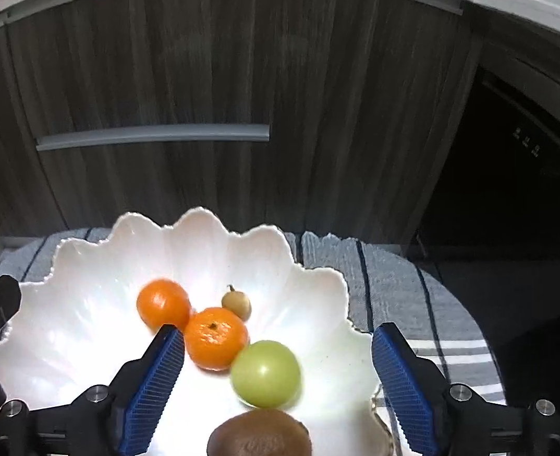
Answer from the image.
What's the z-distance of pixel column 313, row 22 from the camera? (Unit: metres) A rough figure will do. That's 0.49 metres.
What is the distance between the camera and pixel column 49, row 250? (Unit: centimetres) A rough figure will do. I'd say 30 centimetres.
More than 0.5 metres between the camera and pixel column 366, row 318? No.
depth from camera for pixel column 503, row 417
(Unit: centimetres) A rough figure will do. It's roughly 6 centimetres from the lens.
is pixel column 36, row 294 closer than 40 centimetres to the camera Yes.
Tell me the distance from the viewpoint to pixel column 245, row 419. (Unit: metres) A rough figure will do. About 0.16 metres.
